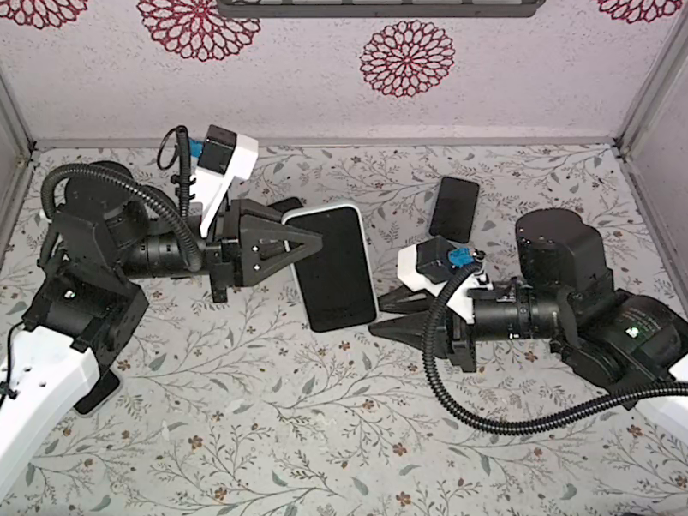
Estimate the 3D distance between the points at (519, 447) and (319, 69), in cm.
69.7
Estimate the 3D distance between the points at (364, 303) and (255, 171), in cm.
60.3
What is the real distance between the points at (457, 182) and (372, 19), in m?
0.335
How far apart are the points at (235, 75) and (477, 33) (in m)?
0.433
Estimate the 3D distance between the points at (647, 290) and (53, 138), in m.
1.114
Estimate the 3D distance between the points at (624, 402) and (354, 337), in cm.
49.4
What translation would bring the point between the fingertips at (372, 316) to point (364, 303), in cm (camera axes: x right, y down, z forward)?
-1.0, -1.7, -2.3
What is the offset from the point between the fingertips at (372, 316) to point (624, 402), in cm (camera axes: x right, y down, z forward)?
19.1, 4.6, -13.8
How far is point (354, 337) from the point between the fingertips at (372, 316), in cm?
33.2
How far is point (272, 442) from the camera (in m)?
0.876
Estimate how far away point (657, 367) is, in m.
0.492
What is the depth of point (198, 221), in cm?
56.2
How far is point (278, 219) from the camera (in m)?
0.595
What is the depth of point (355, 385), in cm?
93.4
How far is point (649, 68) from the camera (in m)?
1.152
